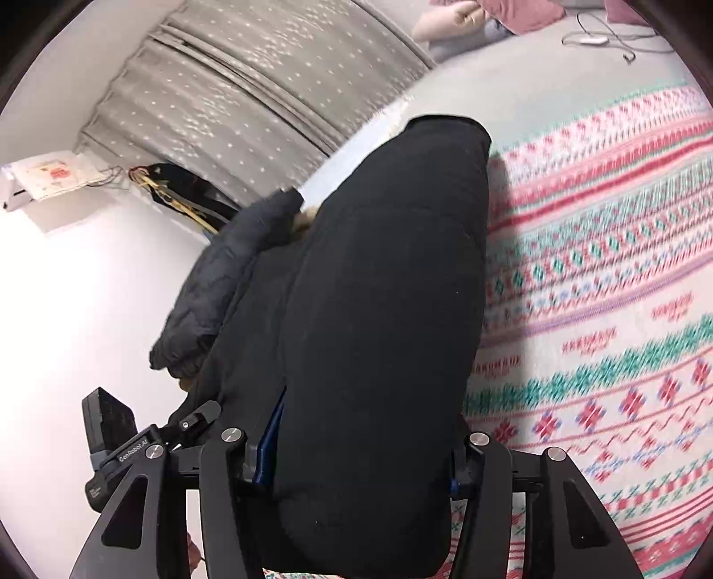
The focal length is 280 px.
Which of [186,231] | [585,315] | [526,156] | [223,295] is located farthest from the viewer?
[186,231]

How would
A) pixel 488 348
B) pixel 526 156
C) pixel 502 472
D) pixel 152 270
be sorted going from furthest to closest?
pixel 152 270 → pixel 526 156 → pixel 488 348 → pixel 502 472

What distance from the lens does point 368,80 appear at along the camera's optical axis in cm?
148.4

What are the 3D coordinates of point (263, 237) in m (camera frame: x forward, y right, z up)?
(0.380, -0.142, 0.114)

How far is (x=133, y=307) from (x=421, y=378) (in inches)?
60.34

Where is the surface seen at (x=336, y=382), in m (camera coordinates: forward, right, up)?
(0.090, -0.008, -0.022)

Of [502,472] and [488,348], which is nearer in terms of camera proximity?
[502,472]

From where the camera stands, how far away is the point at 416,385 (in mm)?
88

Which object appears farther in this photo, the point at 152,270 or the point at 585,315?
the point at 152,270

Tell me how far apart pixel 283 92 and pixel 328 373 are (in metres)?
2.083

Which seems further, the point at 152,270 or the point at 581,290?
the point at 152,270

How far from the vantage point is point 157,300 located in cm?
120.8

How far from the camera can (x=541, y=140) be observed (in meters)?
0.206

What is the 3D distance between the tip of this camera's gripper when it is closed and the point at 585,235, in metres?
0.179

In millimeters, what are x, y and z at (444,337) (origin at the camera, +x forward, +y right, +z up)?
(98, 31, -8)

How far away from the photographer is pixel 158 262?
4.393ft

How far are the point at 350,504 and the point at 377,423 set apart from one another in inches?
1.07

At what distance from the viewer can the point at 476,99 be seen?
0.422 meters

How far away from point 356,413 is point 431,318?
44 millimetres

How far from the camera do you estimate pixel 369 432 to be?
8.0 centimetres

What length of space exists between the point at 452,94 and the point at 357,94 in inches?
56.11

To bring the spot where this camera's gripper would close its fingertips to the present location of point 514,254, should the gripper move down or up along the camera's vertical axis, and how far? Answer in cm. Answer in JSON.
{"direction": "up", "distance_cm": 8.1}

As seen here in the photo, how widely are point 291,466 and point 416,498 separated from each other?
0.040m

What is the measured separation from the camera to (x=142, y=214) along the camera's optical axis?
139.6 centimetres

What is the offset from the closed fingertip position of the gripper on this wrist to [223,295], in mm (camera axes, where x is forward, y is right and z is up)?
(194, -174, 61)

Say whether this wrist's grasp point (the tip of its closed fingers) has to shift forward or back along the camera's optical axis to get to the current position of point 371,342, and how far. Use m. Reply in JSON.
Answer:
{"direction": "back", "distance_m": 0.034}

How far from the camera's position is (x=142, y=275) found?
1.202m
